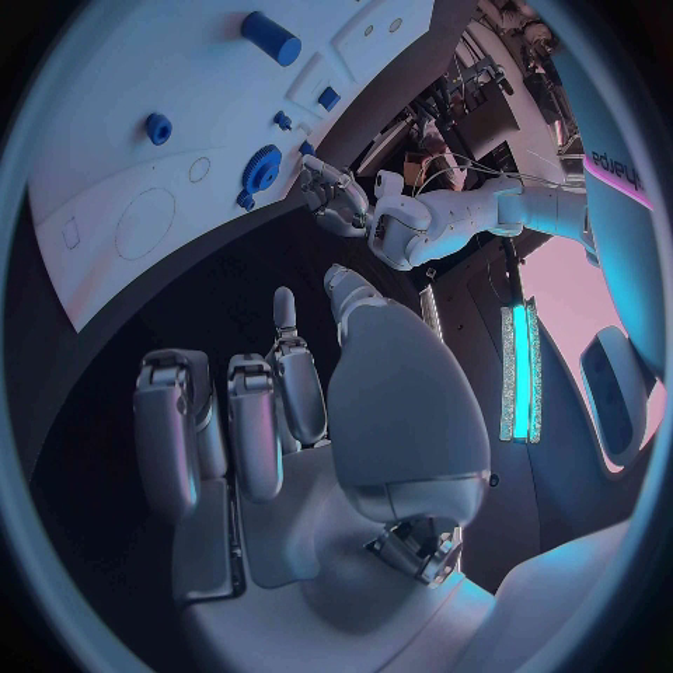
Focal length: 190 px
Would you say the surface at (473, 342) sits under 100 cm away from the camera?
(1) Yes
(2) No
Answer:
(2)
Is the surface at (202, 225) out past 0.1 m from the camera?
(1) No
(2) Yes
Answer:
(2)
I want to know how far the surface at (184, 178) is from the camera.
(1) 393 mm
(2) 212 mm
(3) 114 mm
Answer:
(3)
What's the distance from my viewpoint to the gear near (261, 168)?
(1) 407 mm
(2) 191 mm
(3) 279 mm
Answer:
(2)
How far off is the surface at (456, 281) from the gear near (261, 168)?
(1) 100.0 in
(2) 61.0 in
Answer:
(1)
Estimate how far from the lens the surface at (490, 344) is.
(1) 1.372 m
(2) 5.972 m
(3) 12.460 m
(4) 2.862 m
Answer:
(1)
